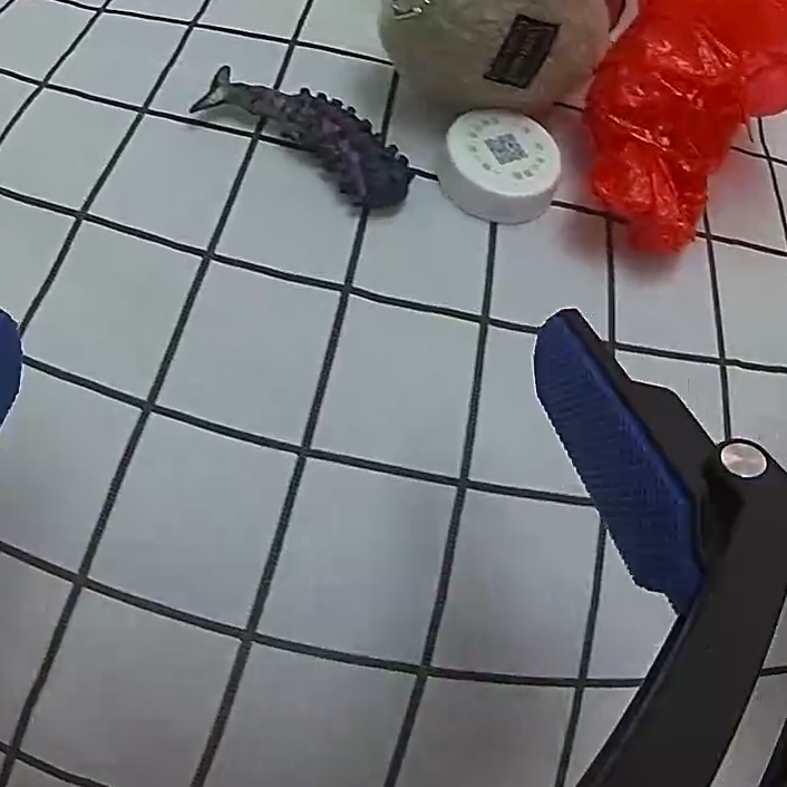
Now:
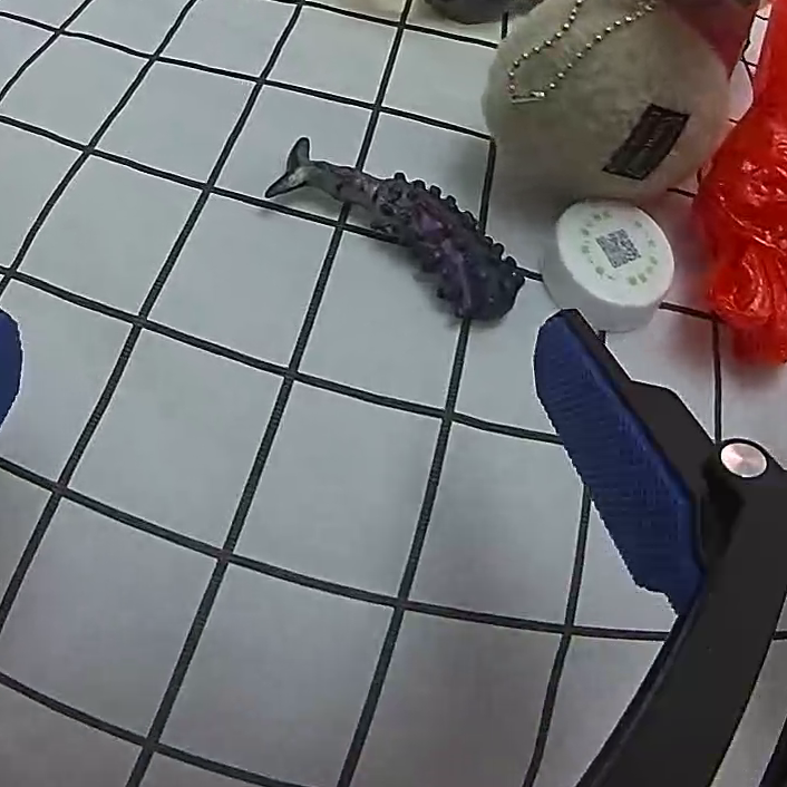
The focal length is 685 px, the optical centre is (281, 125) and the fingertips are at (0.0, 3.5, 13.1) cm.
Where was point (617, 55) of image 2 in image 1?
out of view
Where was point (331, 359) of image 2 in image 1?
[244, 243]
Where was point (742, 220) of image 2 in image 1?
[621, 119]
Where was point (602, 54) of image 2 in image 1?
out of view
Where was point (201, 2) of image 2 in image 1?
out of view
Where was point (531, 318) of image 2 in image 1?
[425, 210]
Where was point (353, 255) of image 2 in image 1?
[266, 160]
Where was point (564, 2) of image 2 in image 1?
out of view
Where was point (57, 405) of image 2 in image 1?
[8, 288]
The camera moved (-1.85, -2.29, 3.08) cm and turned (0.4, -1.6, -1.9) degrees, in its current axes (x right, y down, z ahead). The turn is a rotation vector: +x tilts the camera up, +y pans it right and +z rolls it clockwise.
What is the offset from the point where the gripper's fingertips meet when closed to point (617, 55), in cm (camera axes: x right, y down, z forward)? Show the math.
Same point in image 1: out of view, so can't triangulate
Depth by eye ≈ 15.5 cm
Right of the camera ≈ 8.3 cm
Down from the camera ≈ -1.8 cm
From the fingertips = (right, down, depth) - fingertips = (8.3, -1.8, 15.5) - (0.0, 3.5, 13.1) = (8.3, -5.3, 2.4) cm
Would closing now pinch that exact spot? no
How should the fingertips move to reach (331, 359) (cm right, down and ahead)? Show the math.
Same point in image 1: (244, 243)
Lens distortion: too large to triangulate
Depth by eye ≈ 15.9 cm
Right of the camera ≈ 1.2 cm
Down from the camera ≈ 5.7 cm
From the fingertips = (right, down, depth) - fingertips = (1.2, 5.7, 15.9) - (0.0, 3.5, 13.1) = (1.2, 2.2, 2.8) cm
Would closing now pinch that exact spot? no
